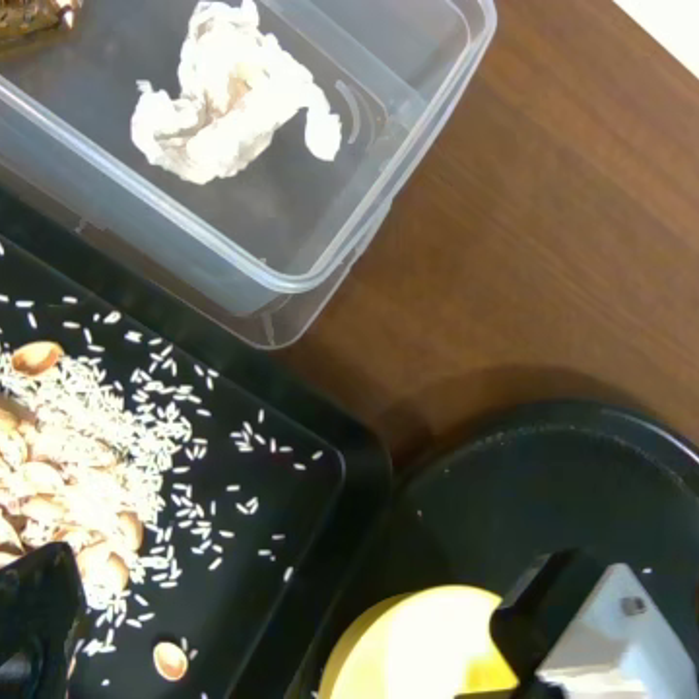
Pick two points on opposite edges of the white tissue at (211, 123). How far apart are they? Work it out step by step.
Physical span ≈ 8.0 cm
Endpoints: (159, 166), (292, 59)
Span in the image = √((292 - 159)² + (166 - 59)²) = 171 px
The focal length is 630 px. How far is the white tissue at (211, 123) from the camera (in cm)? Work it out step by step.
Distance = focal length × physical span / span in the image = 630 × 8.0 / 171 = 29.5 cm
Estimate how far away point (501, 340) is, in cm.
39.1
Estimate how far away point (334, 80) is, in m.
0.373
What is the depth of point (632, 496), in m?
0.406
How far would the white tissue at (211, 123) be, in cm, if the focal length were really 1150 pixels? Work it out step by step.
Distance = focal length × physical span / span in the image = 1150 × 8.0 / 171 = 53.8 cm
